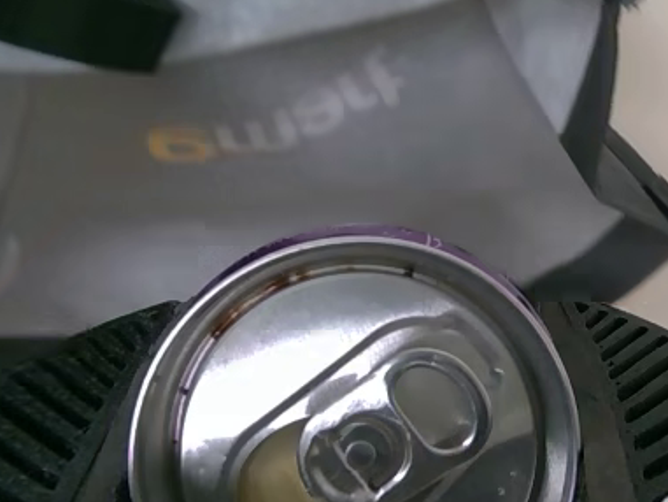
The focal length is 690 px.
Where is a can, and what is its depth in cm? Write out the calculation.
Pixel: (355, 432)
Edges: (130, 453), (577, 453)
Apparent size = 577 - 130 = 447 px
Physical size ≈ 5.4 cm
Depth = focal length × physical size / apparent size = 690 × 5.4 / 447 = 8.3 cm
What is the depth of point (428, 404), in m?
0.083
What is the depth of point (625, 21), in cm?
46.4
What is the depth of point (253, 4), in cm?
22.8
